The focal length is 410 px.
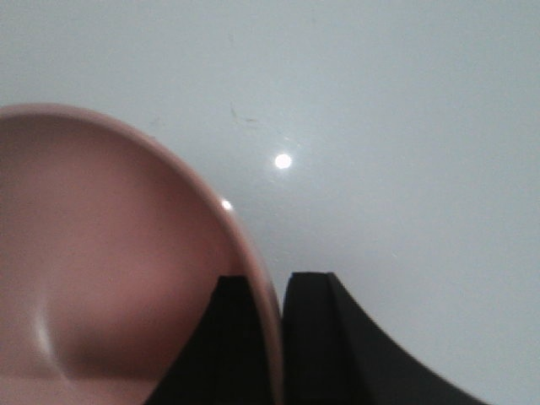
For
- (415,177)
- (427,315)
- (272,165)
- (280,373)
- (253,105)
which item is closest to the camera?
(280,373)

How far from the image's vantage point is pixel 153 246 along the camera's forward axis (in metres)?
0.15

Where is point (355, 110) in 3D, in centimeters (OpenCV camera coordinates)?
(8.0, -7.4, 37.8)

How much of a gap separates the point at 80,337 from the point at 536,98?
388 mm

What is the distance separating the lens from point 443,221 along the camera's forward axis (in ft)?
1.06

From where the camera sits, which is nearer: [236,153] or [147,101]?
[236,153]

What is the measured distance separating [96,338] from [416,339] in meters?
0.22

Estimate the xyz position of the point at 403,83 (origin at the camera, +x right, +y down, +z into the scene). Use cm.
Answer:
(12.5, -10.1, 38.5)

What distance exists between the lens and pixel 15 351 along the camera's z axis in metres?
0.15

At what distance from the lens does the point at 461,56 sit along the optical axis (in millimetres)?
390

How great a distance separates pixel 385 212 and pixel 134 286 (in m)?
0.23

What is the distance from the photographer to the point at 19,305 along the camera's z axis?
154mm

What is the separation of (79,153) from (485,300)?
0.28 m

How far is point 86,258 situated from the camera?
154 millimetres

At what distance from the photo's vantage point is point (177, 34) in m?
0.45

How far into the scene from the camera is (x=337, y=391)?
0.08 metres

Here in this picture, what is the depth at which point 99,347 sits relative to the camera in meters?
0.15

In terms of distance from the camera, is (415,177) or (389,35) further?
(389,35)

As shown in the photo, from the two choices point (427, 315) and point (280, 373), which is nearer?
point (280, 373)

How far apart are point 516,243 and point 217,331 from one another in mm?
291

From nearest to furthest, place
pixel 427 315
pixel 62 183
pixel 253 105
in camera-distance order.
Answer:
pixel 62 183, pixel 427 315, pixel 253 105

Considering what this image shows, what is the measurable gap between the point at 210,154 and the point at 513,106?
0.27 meters

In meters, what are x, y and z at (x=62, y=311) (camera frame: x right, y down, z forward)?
(-0.077, 0.044, 0.156)
